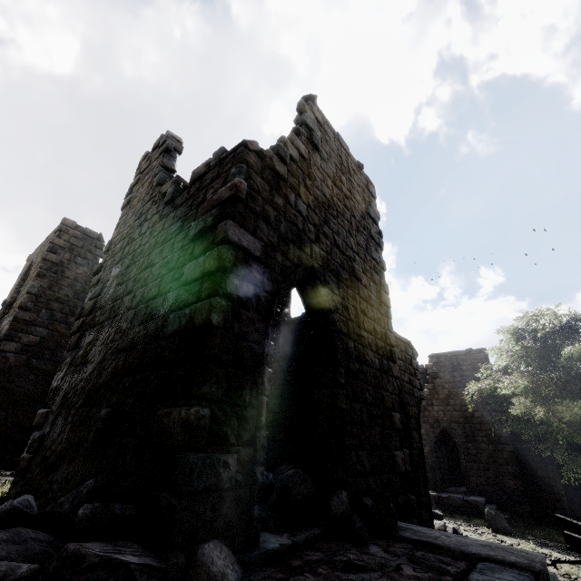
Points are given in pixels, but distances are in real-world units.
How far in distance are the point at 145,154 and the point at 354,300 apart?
8.67m

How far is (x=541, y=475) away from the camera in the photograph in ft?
62.3

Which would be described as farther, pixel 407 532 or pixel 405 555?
pixel 407 532

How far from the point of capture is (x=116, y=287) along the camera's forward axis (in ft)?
21.3

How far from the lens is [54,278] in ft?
43.4

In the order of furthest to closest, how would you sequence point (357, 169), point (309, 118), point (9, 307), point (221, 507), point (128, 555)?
1. point (9, 307)
2. point (357, 169)
3. point (309, 118)
4. point (221, 507)
5. point (128, 555)

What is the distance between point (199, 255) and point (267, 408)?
8.01 ft

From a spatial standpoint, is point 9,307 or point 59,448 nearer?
point 59,448

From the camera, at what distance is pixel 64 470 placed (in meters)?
4.52

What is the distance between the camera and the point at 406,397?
11.0m

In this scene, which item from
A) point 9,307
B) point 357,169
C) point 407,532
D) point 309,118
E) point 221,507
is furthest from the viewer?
point 9,307

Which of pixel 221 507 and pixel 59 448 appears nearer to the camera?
pixel 221 507

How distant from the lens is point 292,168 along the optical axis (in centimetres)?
615

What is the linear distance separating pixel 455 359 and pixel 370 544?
916 inches

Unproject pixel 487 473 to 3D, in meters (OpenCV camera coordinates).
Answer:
(13.35, 12.37, 19.64)

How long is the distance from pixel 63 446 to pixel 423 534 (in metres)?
5.88

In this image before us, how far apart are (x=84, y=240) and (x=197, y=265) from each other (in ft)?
45.7

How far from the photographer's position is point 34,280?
1265 cm

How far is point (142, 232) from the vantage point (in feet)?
22.5

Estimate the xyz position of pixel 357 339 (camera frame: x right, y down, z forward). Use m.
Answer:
(1.48, 1.08, 6.46)

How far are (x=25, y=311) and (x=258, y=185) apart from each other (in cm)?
1296

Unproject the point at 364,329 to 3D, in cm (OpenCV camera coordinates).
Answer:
(175, 94, 689)

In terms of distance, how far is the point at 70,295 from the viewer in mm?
13547
